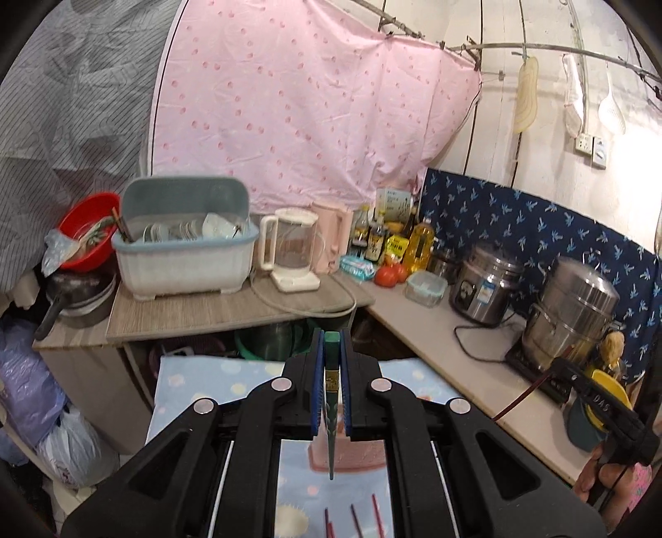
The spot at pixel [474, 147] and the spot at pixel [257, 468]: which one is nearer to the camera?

spot at pixel [257, 468]

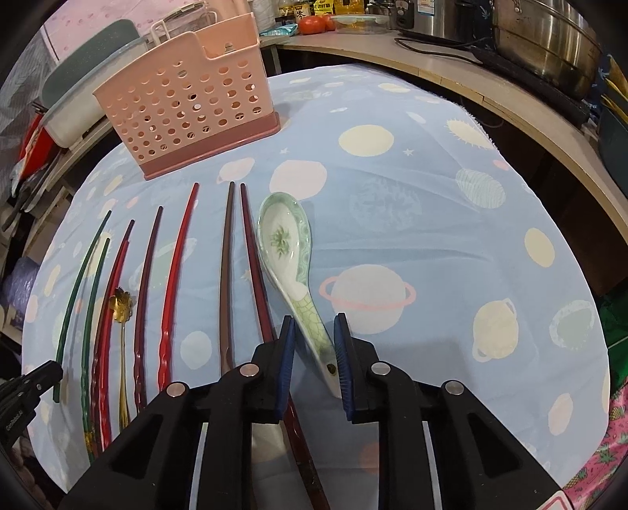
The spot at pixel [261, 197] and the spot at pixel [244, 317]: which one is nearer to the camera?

spot at pixel [244, 317]

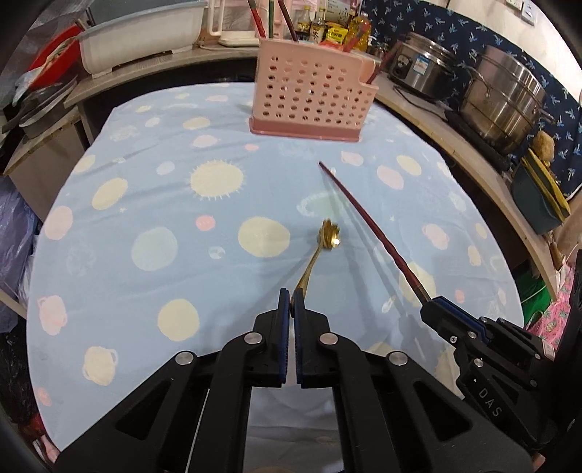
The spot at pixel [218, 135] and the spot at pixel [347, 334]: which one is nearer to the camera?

spot at pixel [347, 334]

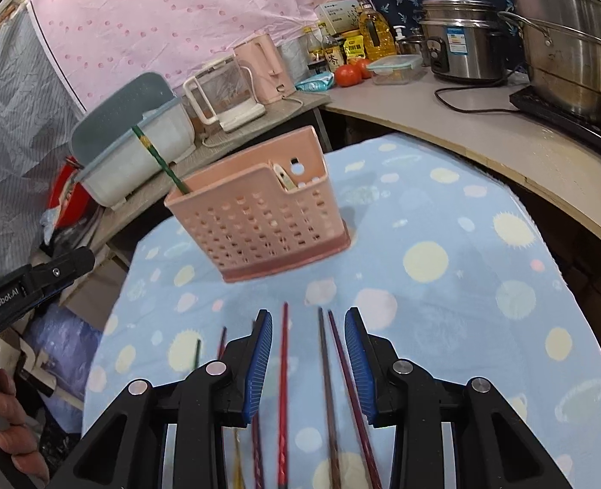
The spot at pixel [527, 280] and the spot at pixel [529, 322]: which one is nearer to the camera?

spot at pixel [529, 322]

